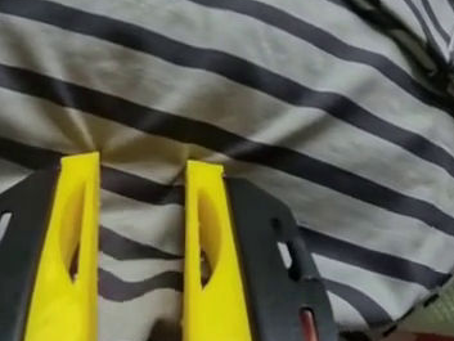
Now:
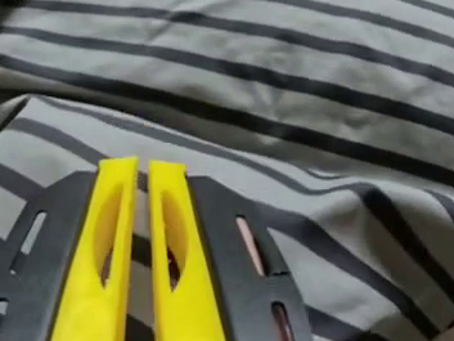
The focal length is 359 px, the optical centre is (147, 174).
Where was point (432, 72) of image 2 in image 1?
[334, 104]
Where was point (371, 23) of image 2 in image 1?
[257, 22]
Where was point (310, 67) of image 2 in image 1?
[152, 89]
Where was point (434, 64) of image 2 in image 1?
[339, 94]
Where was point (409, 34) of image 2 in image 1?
[311, 43]
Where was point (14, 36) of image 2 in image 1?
out of view
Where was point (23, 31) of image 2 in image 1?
out of view
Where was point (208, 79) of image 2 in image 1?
out of view
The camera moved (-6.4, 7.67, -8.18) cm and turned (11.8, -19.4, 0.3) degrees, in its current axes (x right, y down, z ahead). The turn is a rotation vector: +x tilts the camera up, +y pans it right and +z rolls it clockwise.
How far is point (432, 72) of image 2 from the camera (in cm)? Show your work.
In image 1: (334, 104)
Lens distortion: too large to triangulate
Depth by eye ~ 22.8 cm
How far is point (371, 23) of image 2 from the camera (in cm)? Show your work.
In image 1: (257, 22)
Lens distortion: too large to triangulate
Depth by eye ~ 25.3 cm
